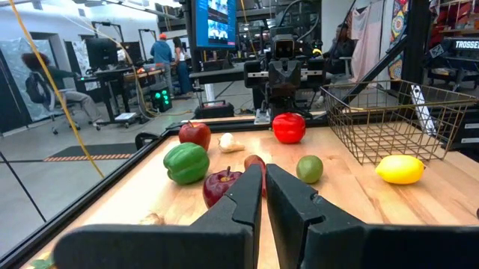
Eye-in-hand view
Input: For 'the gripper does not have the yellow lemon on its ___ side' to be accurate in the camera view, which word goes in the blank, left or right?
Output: left
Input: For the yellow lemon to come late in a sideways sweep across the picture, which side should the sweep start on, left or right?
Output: left
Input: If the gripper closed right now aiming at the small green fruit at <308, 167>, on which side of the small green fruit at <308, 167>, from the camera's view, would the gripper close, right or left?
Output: left
